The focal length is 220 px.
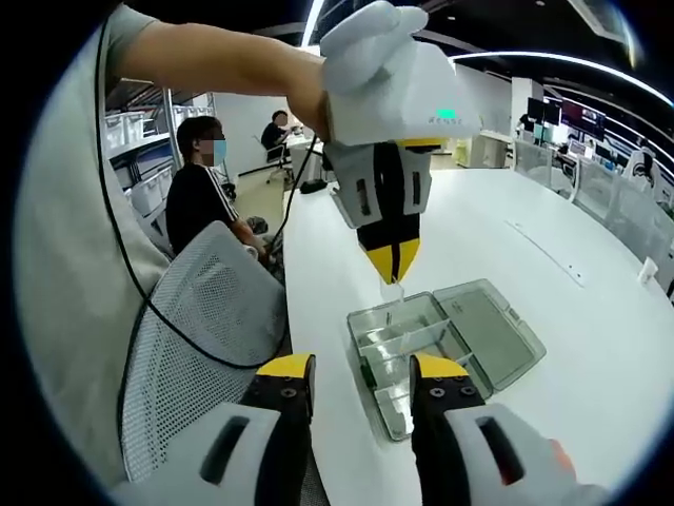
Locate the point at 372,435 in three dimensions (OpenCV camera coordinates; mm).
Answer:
(20, 192, 180)

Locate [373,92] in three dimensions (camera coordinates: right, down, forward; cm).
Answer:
(0.8, -6.5, 7.1)

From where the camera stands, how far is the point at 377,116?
7.6 cm

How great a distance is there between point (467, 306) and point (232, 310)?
32.4 cm

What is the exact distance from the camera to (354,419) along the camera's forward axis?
198 millimetres

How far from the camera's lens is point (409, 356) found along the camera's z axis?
256mm

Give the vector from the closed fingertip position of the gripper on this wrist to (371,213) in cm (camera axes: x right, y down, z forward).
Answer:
(0.2, -8.7, 3.3)

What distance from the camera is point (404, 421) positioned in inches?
7.49

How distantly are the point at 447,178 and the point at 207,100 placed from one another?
154.53 inches

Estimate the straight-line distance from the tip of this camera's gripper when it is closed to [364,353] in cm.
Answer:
11.2

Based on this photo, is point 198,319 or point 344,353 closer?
point 198,319

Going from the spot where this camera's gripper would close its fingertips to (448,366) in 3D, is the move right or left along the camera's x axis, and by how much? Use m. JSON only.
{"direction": "right", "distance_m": 0.033}

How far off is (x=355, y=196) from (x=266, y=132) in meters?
3.638

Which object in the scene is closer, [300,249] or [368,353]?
[368,353]

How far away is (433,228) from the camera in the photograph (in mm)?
498

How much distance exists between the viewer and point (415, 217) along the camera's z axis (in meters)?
0.173

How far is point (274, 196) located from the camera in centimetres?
292.5

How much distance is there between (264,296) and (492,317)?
34.9 centimetres

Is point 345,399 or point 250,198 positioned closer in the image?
point 345,399

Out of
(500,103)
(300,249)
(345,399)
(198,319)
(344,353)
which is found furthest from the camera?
(500,103)

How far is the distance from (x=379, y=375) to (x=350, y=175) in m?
0.223

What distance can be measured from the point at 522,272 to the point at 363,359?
36.3cm

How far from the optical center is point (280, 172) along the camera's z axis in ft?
12.561

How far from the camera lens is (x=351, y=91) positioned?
2.86 inches

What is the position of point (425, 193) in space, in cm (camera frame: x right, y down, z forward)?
(5.8, -5.0, 16.6)

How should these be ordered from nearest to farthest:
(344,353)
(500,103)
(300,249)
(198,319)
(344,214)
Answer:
1. (344,214)
2. (198,319)
3. (344,353)
4. (300,249)
5. (500,103)

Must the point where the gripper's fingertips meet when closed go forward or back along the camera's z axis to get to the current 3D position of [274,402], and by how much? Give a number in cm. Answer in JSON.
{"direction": "back", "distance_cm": 6.4}
